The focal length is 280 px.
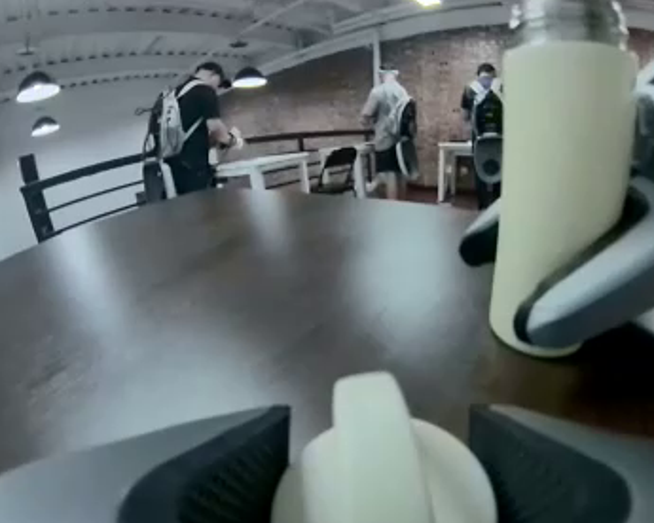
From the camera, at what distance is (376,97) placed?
2683mm

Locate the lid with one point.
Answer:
(383, 506)

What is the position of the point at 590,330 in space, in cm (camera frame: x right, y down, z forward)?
(8.8, 2.3, 6.9)

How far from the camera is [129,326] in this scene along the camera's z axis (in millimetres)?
205

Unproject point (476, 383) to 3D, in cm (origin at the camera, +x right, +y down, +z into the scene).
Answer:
(7.3, 6.1, 12.1)

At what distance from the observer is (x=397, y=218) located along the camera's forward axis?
0.376 m

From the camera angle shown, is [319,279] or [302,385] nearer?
[302,385]

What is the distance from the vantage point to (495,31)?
255.5cm

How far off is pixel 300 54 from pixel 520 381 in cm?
565.6

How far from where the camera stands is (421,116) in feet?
11.979

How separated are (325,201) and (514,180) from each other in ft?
1.355

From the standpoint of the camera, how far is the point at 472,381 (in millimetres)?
123

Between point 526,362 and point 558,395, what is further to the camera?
point 526,362

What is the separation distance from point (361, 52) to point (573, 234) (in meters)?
4.915

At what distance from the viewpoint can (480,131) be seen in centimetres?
222.5

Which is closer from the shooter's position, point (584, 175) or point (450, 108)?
point (584, 175)

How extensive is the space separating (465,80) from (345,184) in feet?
7.486

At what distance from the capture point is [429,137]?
12.119 feet
